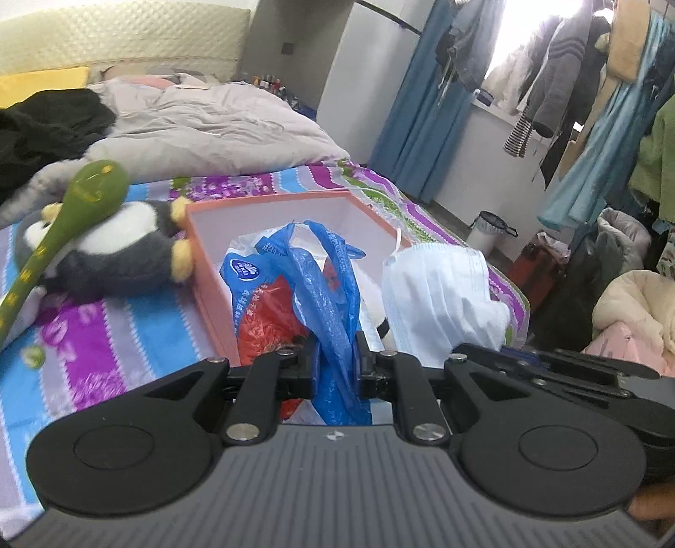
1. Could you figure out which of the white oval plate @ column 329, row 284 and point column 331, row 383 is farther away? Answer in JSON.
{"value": null}
2. how much deeper in the frame is the small bin @ column 487, row 229 than point column 138, row 382
Give it in centimeters. Answer in JSON.
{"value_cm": 168.6}
